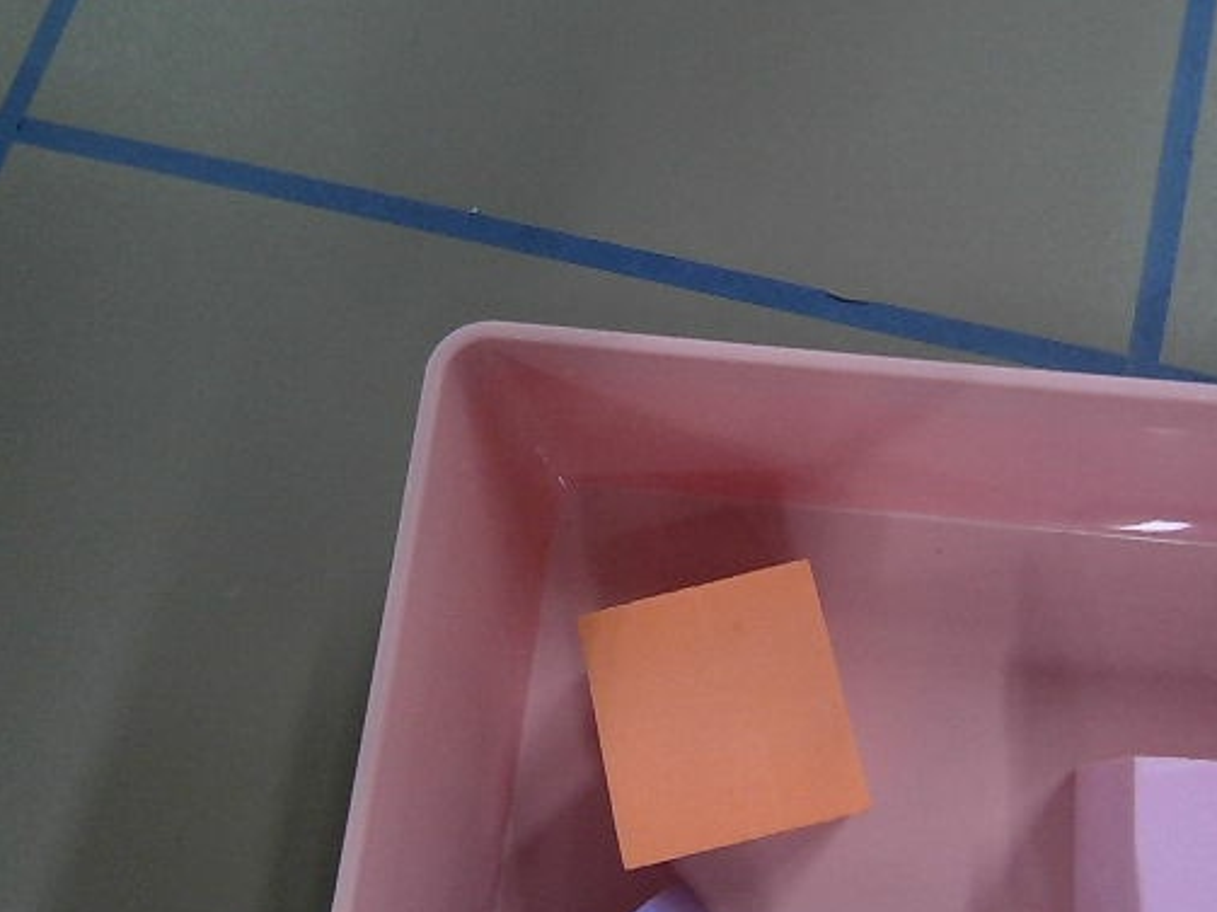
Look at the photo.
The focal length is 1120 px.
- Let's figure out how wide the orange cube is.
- 6.1 centimetres
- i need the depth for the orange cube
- 28.0 centimetres
